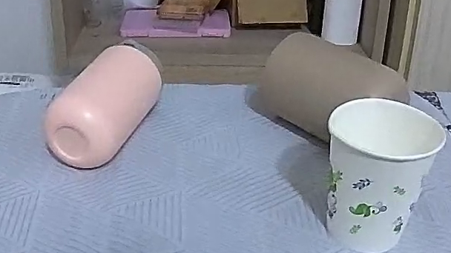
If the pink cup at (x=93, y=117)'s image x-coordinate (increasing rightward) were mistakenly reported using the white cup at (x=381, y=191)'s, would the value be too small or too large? too large
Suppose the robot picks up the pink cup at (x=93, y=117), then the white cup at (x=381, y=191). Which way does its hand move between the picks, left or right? right
